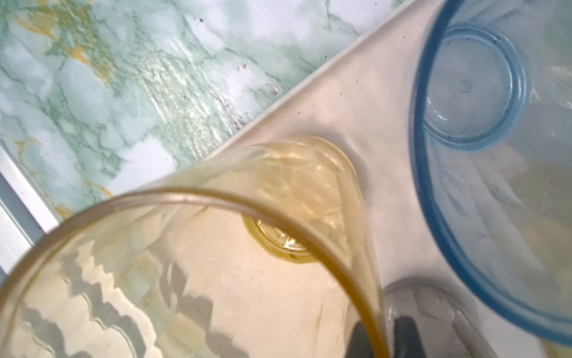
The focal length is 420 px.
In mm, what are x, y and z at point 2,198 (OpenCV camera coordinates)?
(-144, 5, 264)

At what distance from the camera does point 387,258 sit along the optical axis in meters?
0.230

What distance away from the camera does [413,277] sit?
23.0 centimetres

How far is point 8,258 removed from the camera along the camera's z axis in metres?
0.271

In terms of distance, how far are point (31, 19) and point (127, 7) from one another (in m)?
0.049

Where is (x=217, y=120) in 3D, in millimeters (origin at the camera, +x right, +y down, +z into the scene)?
(-34, -30, 232)

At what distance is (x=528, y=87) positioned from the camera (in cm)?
19.3

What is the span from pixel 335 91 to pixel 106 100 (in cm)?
11.9

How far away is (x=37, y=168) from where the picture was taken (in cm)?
25.6

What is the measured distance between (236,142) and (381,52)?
8.6 centimetres

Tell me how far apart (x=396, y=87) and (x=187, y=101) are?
0.358ft

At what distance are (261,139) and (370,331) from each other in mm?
150

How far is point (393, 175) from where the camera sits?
219 mm

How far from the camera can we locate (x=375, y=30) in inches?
7.88

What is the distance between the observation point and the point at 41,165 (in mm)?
256

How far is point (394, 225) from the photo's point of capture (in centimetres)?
22.5

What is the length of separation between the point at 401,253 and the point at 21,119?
0.209 metres

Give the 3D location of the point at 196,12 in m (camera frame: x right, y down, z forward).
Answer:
(-0.045, -0.081, 0.221)
